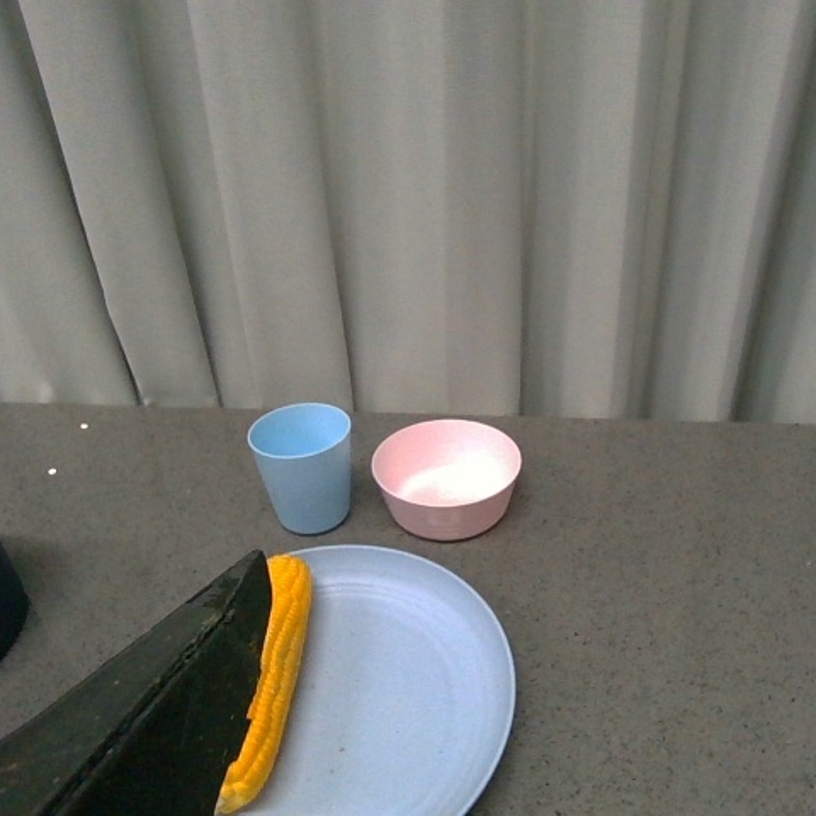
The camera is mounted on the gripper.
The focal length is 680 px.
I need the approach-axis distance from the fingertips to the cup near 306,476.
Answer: 13.0 in
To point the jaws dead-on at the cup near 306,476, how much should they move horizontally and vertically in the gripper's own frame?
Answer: left by 5.3 in and down by 8.5 in
